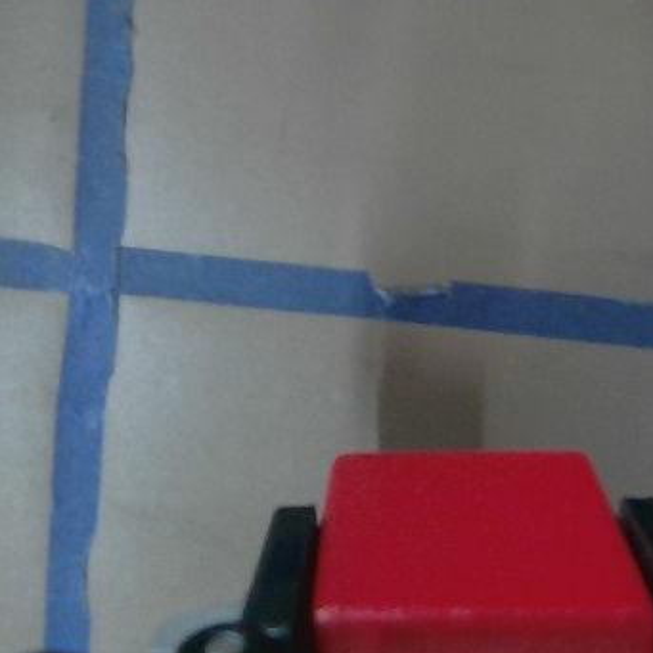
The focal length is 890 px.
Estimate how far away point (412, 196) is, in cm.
17.6
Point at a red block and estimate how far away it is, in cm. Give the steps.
Pixel: (475, 569)
Edges: (318, 570), (638, 570)
Apparent size = 638 - 318 = 320 px
Actual size ~ 4.6 cm
Distance = focal length * actual size / apparent size = 890 * 4.6 / 320 = 12.8 cm
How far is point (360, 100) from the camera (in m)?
0.172
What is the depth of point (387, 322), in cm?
18.1
